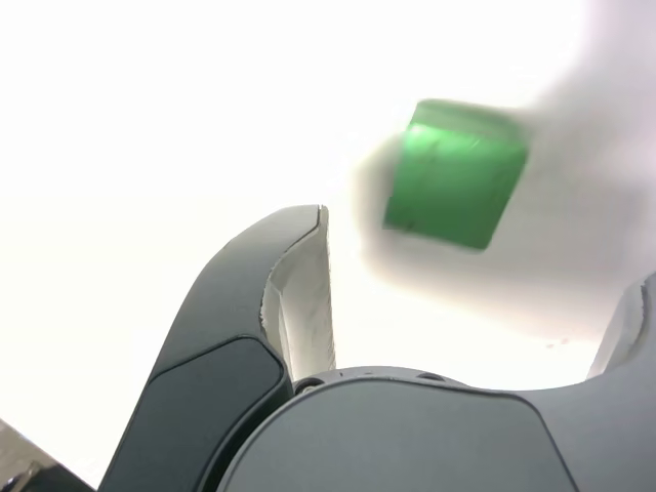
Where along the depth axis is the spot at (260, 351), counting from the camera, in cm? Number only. 7.2
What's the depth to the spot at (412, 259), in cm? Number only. 19.4
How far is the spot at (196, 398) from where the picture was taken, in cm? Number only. 6.6
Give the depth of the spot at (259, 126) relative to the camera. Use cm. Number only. 17.7
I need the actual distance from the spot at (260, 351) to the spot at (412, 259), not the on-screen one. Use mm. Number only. 134
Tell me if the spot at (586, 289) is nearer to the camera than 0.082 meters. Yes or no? no
